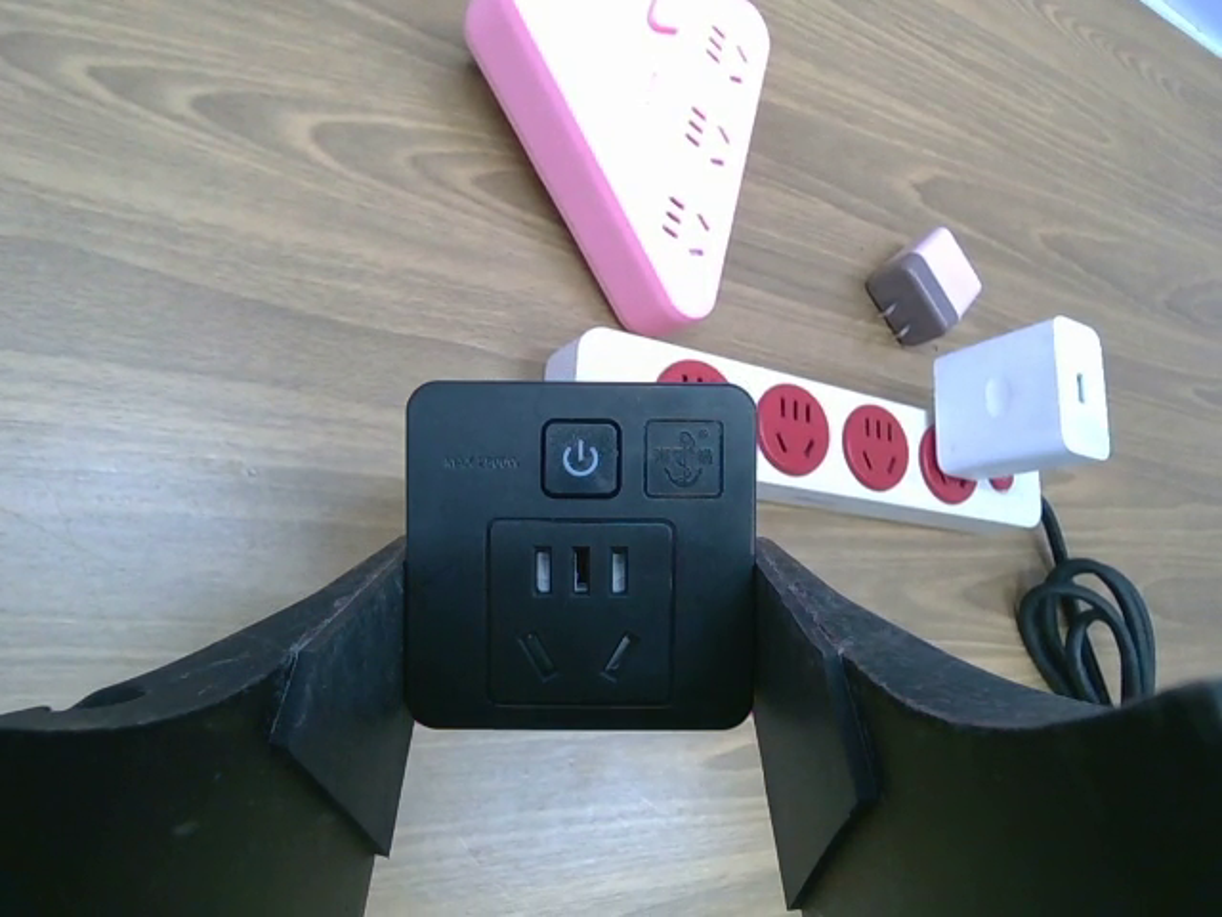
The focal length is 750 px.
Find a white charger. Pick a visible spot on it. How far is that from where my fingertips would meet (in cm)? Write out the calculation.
Where the fingertips would meet: pixel (586, 550), depth ~ 14.9 cm
White charger: pixel (1020, 396), depth ~ 29.2 cm
Ahead = object depth - fingertip depth = 29.2 - 14.9 = 14.3 cm
Right of the fingertips ~ 16.5 cm
Down from the fingertips ~ -4.5 cm
Distance = sqrt(ahead**2 + right**2 + down**2) = sqrt(14.3**2 + 16.5**2 + (-4.5)**2) = 22.3 cm
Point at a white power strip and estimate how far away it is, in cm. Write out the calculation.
Location: (842, 449)
Edge pixels: (777, 501), (808, 381)
Size in the image = sqrt((808 - 777)**2 + (501 - 381)**2) = 124 px
Actual size ~ 5.0 cm
Depth = focal length * actual size / size in the image = 750 * 5.0 / 124 = 30.2 cm
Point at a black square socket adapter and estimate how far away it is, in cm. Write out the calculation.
Location: (583, 511)
Edge pixels: (408, 554), (753, 557)
Size in the image = sqrt((753 - 408)**2 + (557 - 554)**2) = 345 px
Actual size ~ 5.8 cm
Depth = focal length * actual size / size in the image = 750 * 5.8 / 345 = 12.6 cm
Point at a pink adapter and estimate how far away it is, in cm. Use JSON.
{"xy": [631, 96], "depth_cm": 25.8}
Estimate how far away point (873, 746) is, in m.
0.073
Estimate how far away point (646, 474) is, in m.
0.126
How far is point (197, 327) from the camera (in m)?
0.226
